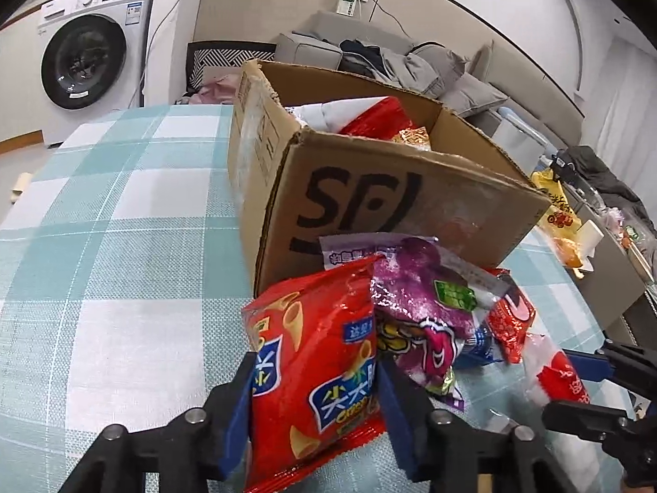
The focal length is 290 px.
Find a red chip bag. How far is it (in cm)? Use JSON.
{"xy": [315, 406], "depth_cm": 9.6}
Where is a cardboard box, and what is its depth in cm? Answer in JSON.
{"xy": [301, 185], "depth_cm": 12.1}
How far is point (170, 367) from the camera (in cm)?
14.9
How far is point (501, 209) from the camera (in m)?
0.171
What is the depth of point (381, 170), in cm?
12.4
